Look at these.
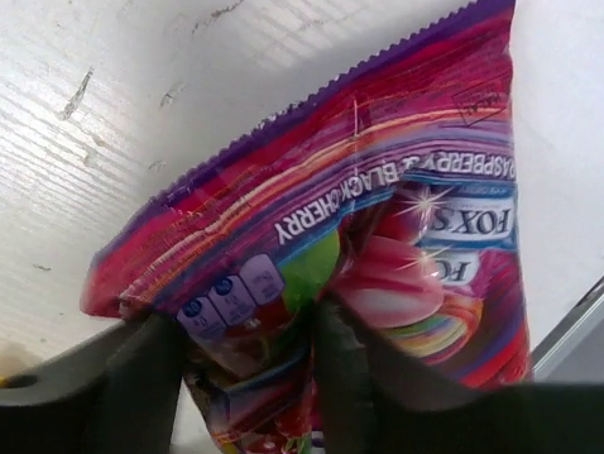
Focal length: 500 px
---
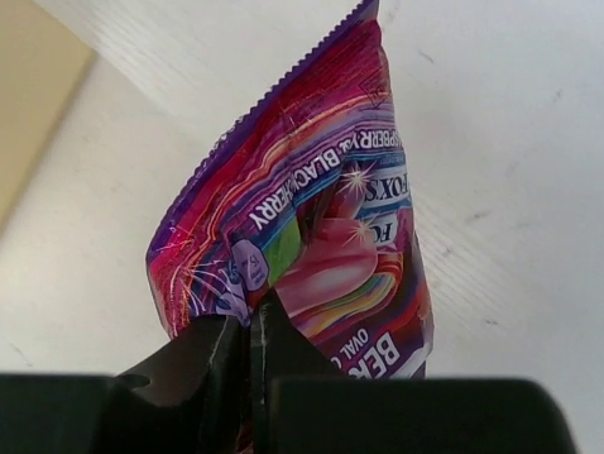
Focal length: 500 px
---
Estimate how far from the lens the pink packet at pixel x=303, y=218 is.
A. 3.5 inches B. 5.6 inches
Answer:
B
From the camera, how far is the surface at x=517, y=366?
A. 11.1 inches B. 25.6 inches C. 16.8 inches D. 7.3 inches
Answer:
A
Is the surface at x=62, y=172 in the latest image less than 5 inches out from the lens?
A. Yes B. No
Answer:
B
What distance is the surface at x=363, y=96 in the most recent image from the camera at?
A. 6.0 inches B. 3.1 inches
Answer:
A
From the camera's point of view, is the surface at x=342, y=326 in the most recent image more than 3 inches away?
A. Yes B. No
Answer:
A
